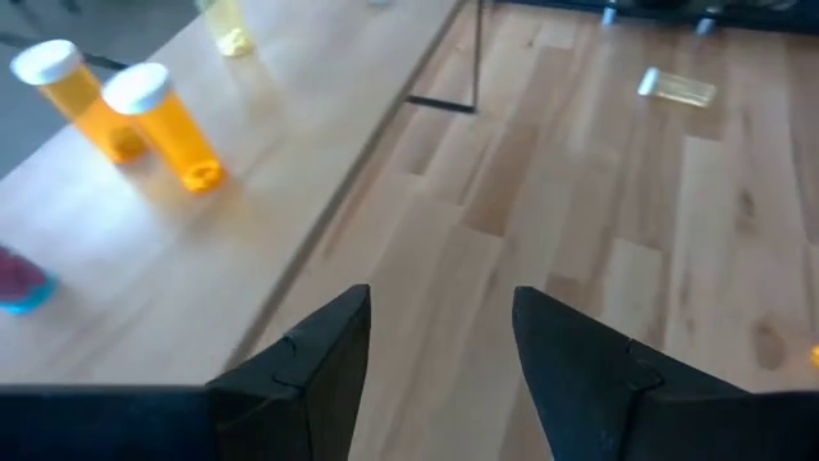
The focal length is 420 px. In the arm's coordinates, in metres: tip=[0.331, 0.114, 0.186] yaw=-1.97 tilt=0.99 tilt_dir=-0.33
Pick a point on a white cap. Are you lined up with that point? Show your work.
White cap: at (137, 88)
Where the gripper would land if it went straight down: (461, 444)
Error right in the image ≈ -0.124 m
Error up in the image ≈ 0.100 m
Image right, in the arm's axes = (cos(yaw), sin(yaw)) = (cos(-1.97), sin(-1.97)) = (-0.389, -0.921)
Image up, in the arm's axes = (-sin(yaw), cos(yaw)) = (0.921, -0.389)
Move = error right * image right + error up * image up = -0.124 * (-0.389, -0.921) + 0.100 * (0.921, -0.389) = (0.140, 0.075) m
Goal = tip + move = (0.331, 0.114) + (0.140, 0.075) = (0.471, 0.189) m
Distance to move = sqrt(0.140^2 + 0.075^2) = 0.159 m
Lined up (within 0.02 m)? 0.159 >= 0.02, so no
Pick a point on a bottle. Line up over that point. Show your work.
Bottle: at (49, 68)
Where the gripper would land if it went straight down: (461, 444)
Error right in the image ≈ -0.177 m
Error up in the image ≈ 0.125 m
Image right, in the arm's axes = (cos(yaw), sin(yaw)) = (cos(-1.97), sin(-1.97)) = (-0.389, -0.921)
Image up, in the arm's axes = (-sin(yaw), cos(yaw)) = (0.921, -0.389)
Move = error right * image right + error up * image up = -0.177 * (-0.389, -0.921) + 0.125 * (0.921, -0.389) = (0.184, 0.114) m
Goal = tip + move = (0.331, 0.114) + (0.184, 0.114) = (0.515, 0.228) m
Distance to move = sqrt(0.184^2 + 0.114^2) = 0.216 m
Lined up to begin with (within 0.02 m)? 0.216 >= 0.02, so no
